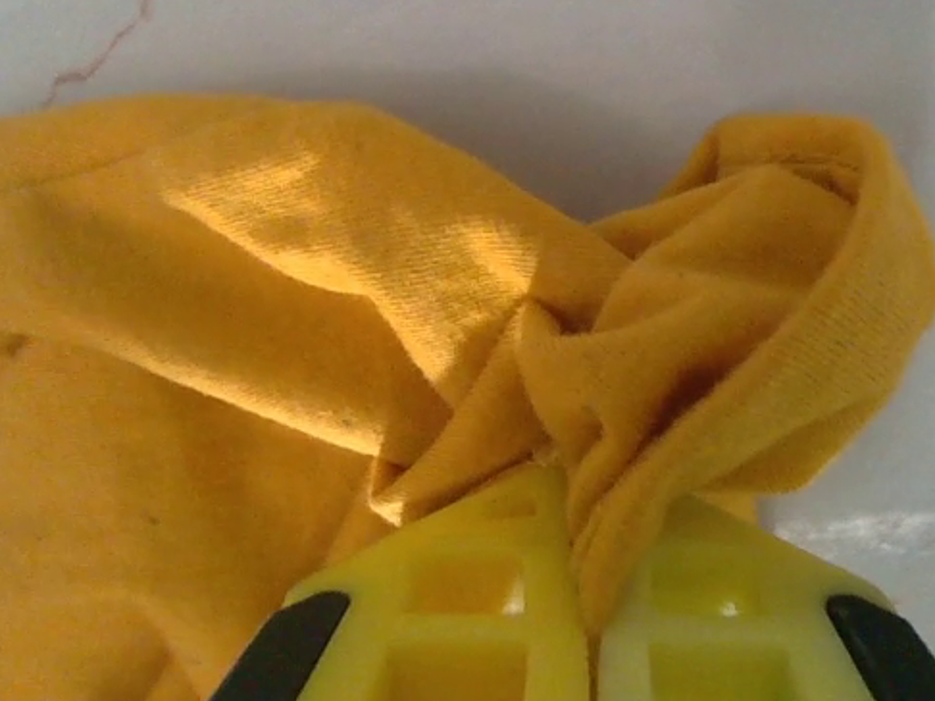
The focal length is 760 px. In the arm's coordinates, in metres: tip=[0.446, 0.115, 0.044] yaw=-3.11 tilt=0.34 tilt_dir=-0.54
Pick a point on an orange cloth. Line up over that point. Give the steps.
Orange cloth: at (266, 326)
Spot straight below the gripper: (639, 406)
Offset right in the picture: about -0.051 m
Offset up in the picture: about 0.016 m
Picture right, in the arm's axes = (cos(yaw), sin(yaw)) = (cos(-3.11), sin(-3.11)) = (-1.000, -0.032)
Picture up, in the arm's axes = (-sin(yaw), cos(yaw)) = (0.032, -1.000)
Move = offset right * picture right + offset up * picture up = -0.051 * (-1.000, -0.032) + 0.016 * (0.032, -1.000) = (0.052, -0.014) m
New position = tip + move = (0.446, 0.115) + (0.052, -0.014) = (0.498, 0.101) m
Distance to move = sqrt(0.052^2 + (-0.014)^2) = 0.054 m
Lined up before the move (within 0.02 m)? 0.054 >= 0.02, so no
